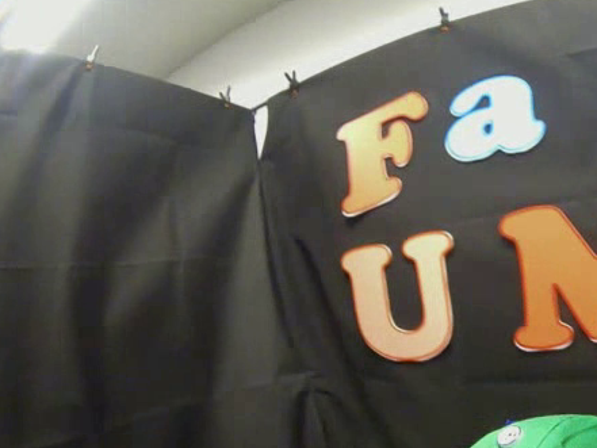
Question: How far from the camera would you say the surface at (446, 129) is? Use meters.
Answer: 1.06

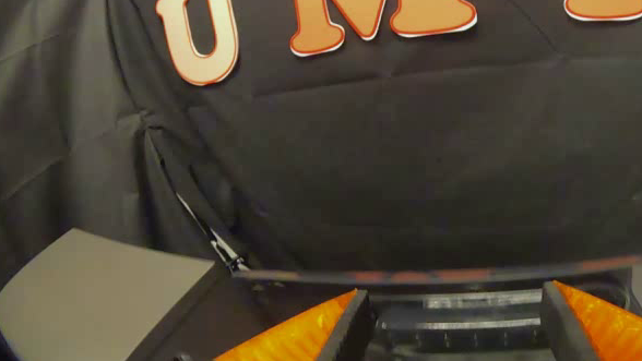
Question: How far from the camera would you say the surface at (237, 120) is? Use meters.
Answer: 0.88

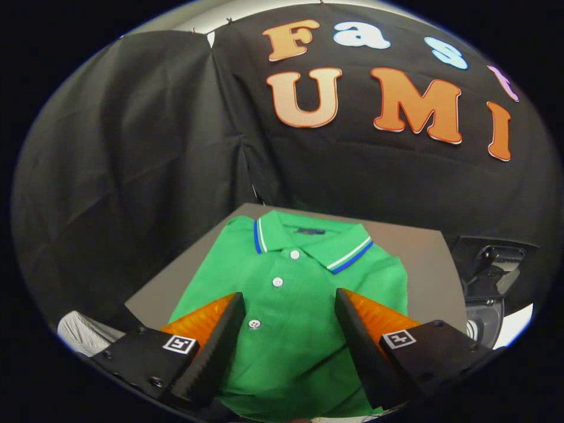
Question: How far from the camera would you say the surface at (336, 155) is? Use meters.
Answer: 0.76

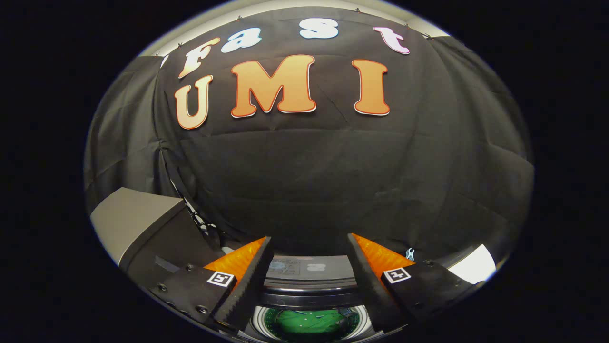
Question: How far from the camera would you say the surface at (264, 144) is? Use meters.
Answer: 0.63

